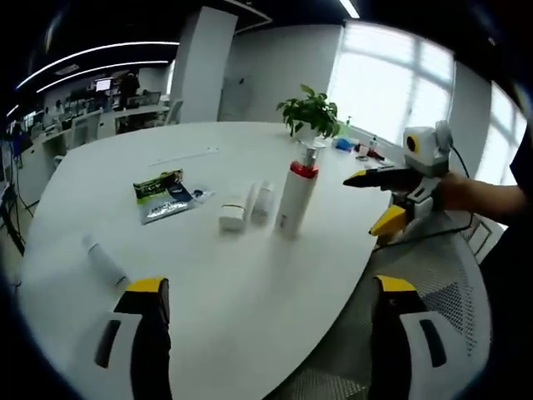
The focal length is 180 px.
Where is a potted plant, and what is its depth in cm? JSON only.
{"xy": [309, 112], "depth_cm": 88.6}
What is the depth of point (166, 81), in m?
3.743
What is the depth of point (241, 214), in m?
0.293
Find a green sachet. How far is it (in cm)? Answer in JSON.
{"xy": [164, 193], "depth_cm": 33.4}
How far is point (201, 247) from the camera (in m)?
0.254
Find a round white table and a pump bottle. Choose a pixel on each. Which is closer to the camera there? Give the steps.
Round white table: at (251, 283), depth ≈ 22.0 cm
Pump bottle: at (296, 198), depth ≈ 26.6 cm
Compare the depths: 22.0 < 26.6
Answer: round white table
